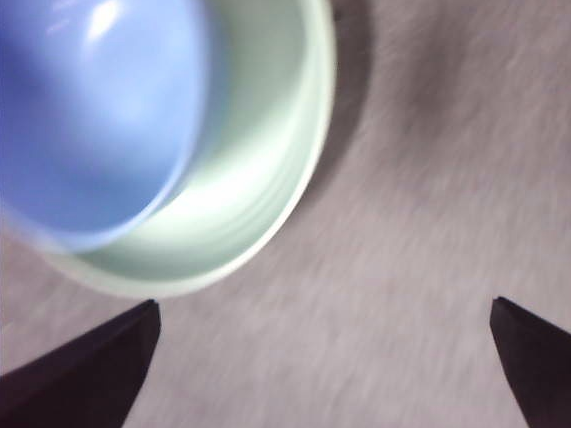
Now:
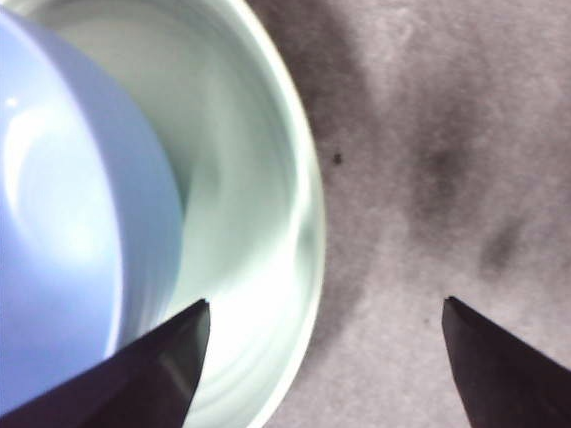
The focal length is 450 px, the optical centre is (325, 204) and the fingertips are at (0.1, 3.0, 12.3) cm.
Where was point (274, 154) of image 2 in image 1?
[293, 26]
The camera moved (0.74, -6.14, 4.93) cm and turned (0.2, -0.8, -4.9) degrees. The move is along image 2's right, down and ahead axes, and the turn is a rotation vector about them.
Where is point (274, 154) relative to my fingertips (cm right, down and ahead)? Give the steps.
In image 1: (293, 26)
Lens distortion: small
Without the rotation = (293, 26) rotated by (-0.2, 0.8, 4.9) degrees = (315, 26)
Parallax in y = 26 − 154 = -128 px
Pixels from centre = 26 − 204 = -178 px
Depth = (focal length × move down − pixels from centre × move ahead) / parallax = (450 × (-6.14) − (-178) × 4.93) / (-128) = (-2763 − (-877.54)) / (-128) = -1885.46 / (-128) = 14.7 cm
Right of the camera = (x − centre x) × depth / focal length = (274 − 325) × 14.7 / 450 = -1.7 cm
Down from the camera = (y − centre y) × depth / focal length = (154 − 204) × 14.7 / 450 = -1.6 cm
Offset = (right, down, depth) − fingertips = (-1.7, -1.6, 14.7) − (0.1, 3.0, 12.3) = (-1.8, -4.6, 2.4) cm
Between the fingers? no
